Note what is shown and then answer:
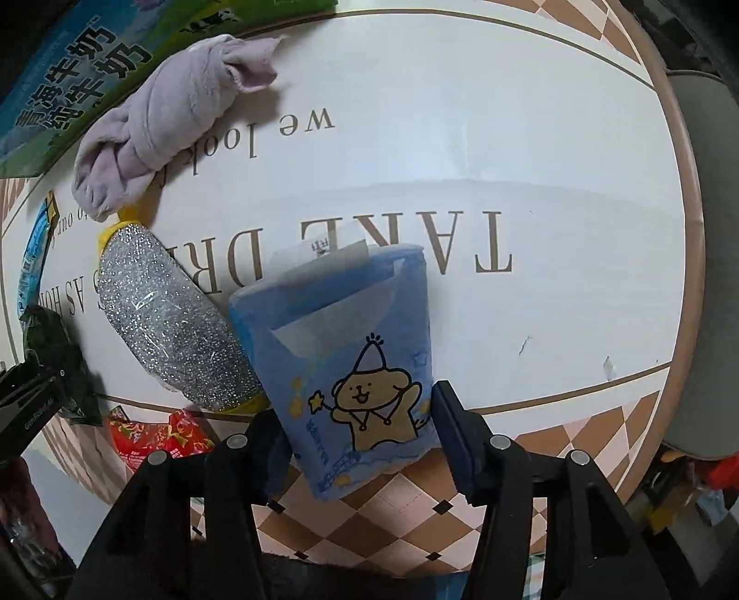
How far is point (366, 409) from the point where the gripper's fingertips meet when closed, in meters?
0.033

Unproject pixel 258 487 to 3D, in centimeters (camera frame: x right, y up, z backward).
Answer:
(-3.0, -4.8, -6.3)

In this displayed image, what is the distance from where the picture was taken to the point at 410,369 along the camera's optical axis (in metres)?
0.096

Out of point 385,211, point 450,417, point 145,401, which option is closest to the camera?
point 450,417

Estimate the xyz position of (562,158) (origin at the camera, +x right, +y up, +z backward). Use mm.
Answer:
(102, 81, -106)

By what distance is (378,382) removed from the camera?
0.094 meters

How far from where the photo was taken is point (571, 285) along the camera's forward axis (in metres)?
0.123

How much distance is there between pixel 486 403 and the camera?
141 millimetres

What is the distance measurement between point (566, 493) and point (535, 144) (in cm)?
14.8

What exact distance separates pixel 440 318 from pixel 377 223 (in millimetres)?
53

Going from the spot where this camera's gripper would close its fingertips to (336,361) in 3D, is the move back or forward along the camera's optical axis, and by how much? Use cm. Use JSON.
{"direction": "back", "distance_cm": 4.3}

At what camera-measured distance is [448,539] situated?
177 millimetres

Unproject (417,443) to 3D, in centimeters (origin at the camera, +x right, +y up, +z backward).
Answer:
(2.1, -5.5, -11.0)

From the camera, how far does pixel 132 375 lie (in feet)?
0.494

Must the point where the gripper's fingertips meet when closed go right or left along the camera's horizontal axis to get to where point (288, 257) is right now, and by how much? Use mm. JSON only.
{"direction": "left", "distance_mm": 38}

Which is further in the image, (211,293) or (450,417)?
(211,293)

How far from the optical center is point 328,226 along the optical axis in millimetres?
124

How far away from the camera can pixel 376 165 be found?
115 mm

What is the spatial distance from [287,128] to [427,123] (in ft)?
0.218

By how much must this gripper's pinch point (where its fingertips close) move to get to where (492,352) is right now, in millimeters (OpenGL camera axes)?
(62, 16, -5)

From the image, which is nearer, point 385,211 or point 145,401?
point 385,211

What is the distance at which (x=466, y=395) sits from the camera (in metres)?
0.141

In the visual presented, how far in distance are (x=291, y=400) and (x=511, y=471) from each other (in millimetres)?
69

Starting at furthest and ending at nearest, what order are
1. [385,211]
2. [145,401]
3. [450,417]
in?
[145,401] → [385,211] → [450,417]

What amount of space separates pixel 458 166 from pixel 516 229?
0.131 feet

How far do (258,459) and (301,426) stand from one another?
2.0 centimetres
